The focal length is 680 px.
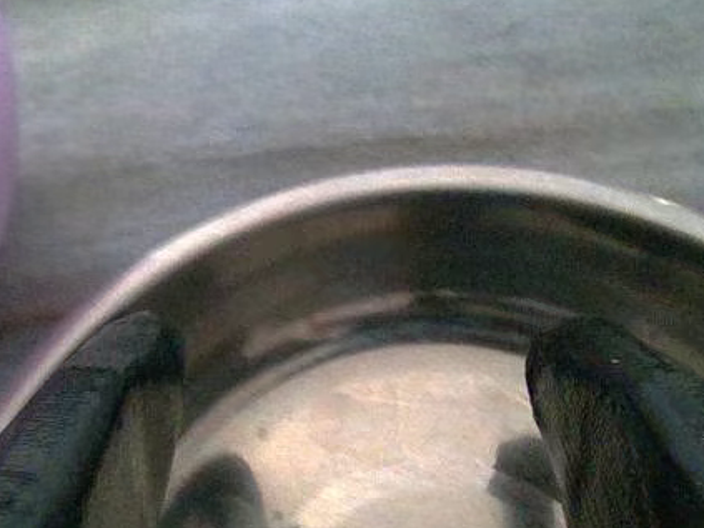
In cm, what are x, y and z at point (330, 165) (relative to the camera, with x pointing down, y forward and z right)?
(-2.0, 13.7, -0.5)

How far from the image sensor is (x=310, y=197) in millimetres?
124

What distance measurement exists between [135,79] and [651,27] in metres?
0.124

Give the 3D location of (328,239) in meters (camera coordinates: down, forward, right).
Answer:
(-0.005, 0.123, -0.005)

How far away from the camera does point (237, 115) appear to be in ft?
0.507

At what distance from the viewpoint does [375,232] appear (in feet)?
0.405

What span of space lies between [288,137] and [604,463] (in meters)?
0.095

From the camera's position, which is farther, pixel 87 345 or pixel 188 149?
pixel 188 149

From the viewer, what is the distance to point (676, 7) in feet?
0.544

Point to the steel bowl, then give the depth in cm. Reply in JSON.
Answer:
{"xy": [438, 245], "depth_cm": 12.5}

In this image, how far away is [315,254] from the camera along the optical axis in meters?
0.123

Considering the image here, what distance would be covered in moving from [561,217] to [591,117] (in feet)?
0.091

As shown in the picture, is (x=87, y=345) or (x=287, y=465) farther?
(x=287, y=465)

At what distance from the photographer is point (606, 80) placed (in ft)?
0.490

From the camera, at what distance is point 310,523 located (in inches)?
4.28

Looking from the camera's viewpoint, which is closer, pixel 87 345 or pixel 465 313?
pixel 87 345

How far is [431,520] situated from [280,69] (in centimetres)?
10.9

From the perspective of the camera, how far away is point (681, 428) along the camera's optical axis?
0.219ft
